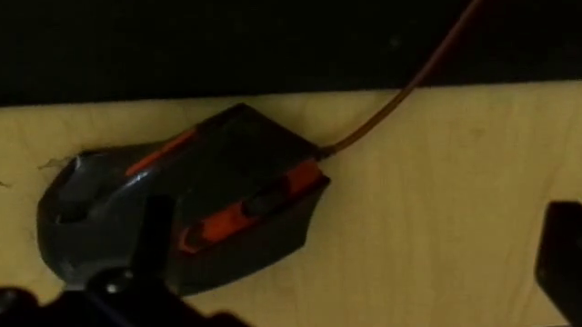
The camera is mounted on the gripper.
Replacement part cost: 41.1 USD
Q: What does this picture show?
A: A black and red wired computer mouse rests on a light wooden surface, with dark gripper parts at the edges of the view.
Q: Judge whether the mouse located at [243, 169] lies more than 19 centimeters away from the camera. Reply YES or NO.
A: YES.
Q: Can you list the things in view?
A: I can see a computer mouse with its cable, a light wood surface, a dark area along the top, and parts of a black gripper.
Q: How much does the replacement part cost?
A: The replacement part costs 41.1 USD.
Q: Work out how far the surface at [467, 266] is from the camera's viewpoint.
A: 30.7 centimeters.
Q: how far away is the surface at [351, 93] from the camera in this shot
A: 26.2 centimeters.
